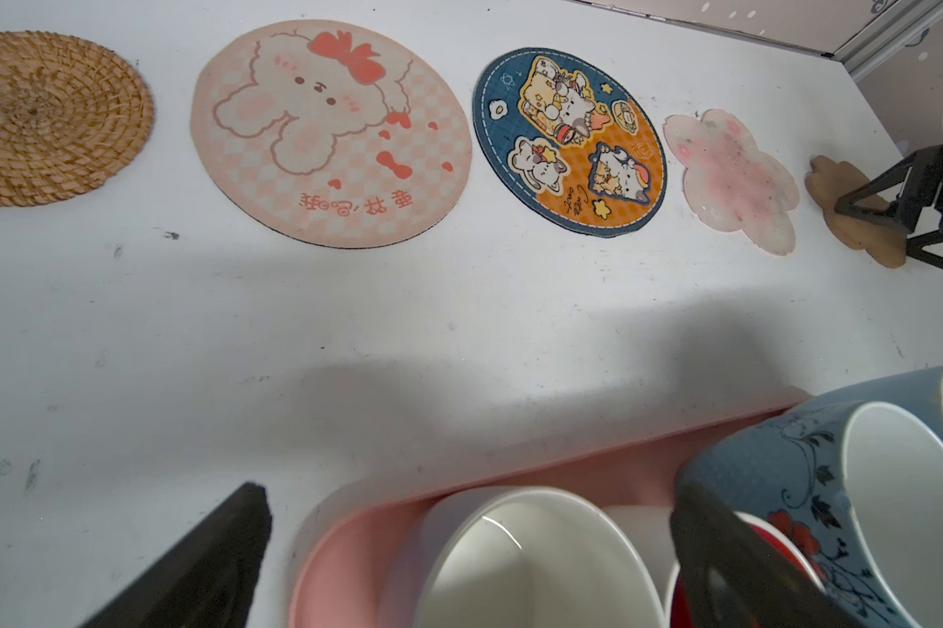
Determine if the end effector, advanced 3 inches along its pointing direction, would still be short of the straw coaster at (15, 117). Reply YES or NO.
YES
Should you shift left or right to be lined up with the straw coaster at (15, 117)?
left
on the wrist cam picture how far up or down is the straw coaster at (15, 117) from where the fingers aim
2.0 inches up
